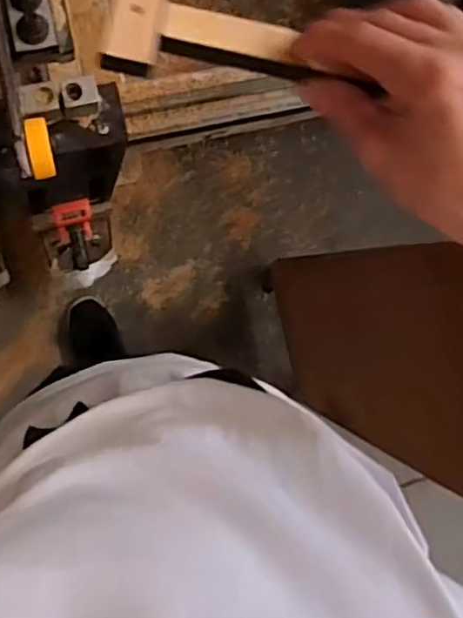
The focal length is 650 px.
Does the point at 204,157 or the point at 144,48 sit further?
the point at 204,157

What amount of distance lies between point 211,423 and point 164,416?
32 millimetres

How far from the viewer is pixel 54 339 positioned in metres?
1.48

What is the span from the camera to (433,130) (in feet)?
1.02

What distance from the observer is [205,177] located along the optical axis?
1.56 meters

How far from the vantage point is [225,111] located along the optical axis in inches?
49.14

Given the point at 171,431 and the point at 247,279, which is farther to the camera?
the point at 247,279

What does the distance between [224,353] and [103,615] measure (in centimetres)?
133.3

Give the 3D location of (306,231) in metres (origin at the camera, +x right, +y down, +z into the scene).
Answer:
(0.185, -0.201, 1.666)

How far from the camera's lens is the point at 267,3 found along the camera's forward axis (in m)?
1.53

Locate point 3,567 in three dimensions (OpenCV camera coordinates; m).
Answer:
(-0.089, 0.097, 0.260)

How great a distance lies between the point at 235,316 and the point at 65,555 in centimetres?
130.6

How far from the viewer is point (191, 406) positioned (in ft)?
1.51

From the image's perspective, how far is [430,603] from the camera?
274 mm

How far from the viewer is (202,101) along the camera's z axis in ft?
4.04

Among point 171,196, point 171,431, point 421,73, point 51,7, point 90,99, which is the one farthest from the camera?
point 171,196

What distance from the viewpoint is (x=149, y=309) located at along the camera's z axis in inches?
60.22

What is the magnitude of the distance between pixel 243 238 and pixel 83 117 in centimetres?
102.3

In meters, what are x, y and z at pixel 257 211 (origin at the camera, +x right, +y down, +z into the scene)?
(0.058, -0.236, 1.551)

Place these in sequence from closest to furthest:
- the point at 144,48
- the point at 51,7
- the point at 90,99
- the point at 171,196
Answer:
1. the point at 144,48
2. the point at 90,99
3. the point at 51,7
4. the point at 171,196

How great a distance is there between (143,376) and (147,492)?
21.7 cm

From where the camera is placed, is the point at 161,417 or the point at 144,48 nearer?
the point at 144,48

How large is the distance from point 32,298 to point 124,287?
21.3 cm
